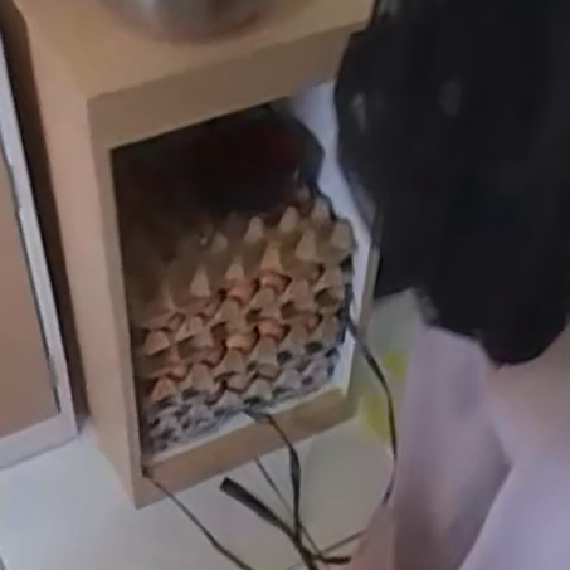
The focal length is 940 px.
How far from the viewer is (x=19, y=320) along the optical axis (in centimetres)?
118.7

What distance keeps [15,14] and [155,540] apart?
0.733 m

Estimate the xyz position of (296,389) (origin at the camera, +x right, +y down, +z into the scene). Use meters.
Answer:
(0.015, 0.151, 1.365)

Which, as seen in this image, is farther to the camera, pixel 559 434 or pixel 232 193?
pixel 232 193

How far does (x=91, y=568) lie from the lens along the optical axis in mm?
1264

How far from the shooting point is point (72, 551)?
1.272 meters

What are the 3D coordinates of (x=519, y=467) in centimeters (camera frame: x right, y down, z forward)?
(16.6, 13.0, 69.1)

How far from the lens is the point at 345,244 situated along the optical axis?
1211 millimetres

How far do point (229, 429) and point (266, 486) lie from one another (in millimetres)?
97

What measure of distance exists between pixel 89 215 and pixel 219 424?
40.5 cm

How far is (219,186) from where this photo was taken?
1.213 metres

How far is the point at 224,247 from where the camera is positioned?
3.918ft

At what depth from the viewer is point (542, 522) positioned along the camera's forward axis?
2.346 ft

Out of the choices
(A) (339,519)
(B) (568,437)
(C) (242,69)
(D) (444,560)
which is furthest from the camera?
(A) (339,519)

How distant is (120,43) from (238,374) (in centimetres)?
53.0

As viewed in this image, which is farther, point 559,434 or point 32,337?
point 32,337

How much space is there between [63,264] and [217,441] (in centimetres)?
37.9

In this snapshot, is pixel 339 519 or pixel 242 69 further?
pixel 339 519

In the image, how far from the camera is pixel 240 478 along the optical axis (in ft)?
4.511

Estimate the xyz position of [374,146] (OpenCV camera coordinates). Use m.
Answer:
(0.059, -0.093, 0.633)

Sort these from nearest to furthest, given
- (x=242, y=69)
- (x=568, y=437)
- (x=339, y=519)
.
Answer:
(x=568, y=437) → (x=242, y=69) → (x=339, y=519)

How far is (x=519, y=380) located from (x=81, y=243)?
63.4 cm

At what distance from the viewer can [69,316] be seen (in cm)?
122.5
